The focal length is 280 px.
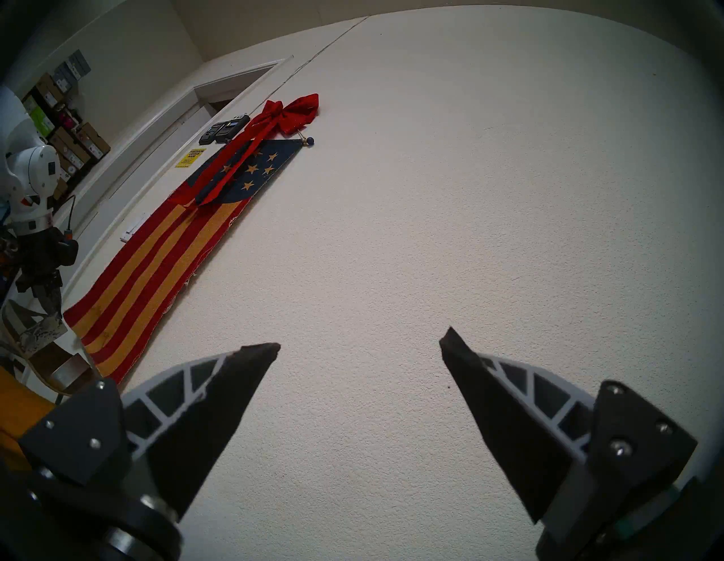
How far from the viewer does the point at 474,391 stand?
8.8cm

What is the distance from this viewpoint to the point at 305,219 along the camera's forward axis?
552 millimetres

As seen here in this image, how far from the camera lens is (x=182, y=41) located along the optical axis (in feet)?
6.167

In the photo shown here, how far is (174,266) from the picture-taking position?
1.910 ft

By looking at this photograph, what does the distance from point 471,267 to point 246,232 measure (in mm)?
457

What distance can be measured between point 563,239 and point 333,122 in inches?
25.55

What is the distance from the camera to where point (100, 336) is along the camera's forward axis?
53.6cm

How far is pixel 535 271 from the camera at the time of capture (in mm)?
363

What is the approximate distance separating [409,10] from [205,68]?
66.40 inches

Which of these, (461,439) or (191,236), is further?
(191,236)

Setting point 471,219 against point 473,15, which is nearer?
point 471,219

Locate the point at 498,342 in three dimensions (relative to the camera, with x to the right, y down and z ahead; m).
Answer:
(0.174, 0.084, 0.329)

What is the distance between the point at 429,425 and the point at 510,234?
0.975 feet

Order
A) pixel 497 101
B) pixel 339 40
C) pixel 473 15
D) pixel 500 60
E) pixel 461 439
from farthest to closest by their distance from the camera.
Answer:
pixel 339 40
pixel 473 15
pixel 500 60
pixel 497 101
pixel 461 439

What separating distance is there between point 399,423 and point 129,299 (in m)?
0.648

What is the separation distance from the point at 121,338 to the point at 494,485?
707 mm

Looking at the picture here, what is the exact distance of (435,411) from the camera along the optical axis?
307 millimetres

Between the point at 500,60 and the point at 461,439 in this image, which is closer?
the point at 461,439

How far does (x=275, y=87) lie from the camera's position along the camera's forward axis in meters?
1.060

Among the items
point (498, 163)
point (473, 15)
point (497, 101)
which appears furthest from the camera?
point (473, 15)

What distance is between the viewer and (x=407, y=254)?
43.7 cm

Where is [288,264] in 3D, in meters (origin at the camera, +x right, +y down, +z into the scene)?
(-0.127, -0.019, 0.497)

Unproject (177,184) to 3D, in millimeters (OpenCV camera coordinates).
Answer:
(-587, -295, 830)
